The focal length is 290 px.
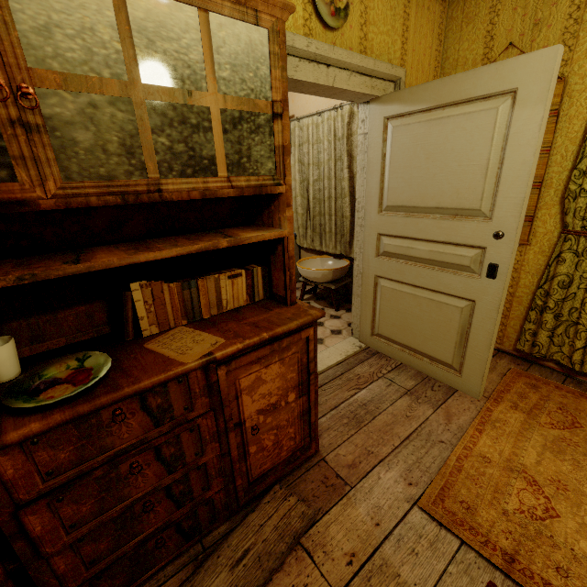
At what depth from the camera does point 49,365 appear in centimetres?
106

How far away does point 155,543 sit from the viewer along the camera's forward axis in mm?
1249

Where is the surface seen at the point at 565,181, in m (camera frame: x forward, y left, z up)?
(2.11, -1.95, 0.81)

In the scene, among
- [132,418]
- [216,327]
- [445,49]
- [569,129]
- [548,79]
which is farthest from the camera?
[445,49]

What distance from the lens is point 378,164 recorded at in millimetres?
2289

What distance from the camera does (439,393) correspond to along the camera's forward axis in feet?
7.39

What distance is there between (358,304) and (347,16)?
2128 millimetres

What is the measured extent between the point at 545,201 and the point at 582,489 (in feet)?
6.22

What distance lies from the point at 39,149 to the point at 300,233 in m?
3.75

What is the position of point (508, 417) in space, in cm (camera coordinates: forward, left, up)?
(199, -146, -84)

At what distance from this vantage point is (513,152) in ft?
5.33

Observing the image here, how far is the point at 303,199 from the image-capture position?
4258 millimetres

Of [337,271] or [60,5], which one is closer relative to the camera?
[60,5]

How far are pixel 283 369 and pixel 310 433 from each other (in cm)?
53

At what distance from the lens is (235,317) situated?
4.74 feet

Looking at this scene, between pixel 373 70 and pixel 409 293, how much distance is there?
5.29 feet

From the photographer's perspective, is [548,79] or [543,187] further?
[543,187]

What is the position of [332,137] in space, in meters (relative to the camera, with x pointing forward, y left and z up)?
(3.50, -0.46, 1.86)

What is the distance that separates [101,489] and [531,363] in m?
3.15

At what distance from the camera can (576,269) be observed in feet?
6.92

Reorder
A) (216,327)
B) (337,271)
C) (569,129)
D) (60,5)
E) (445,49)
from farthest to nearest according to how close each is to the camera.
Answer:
(337,271) → (445,49) → (569,129) → (216,327) → (60,5)

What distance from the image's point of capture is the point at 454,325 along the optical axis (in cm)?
213
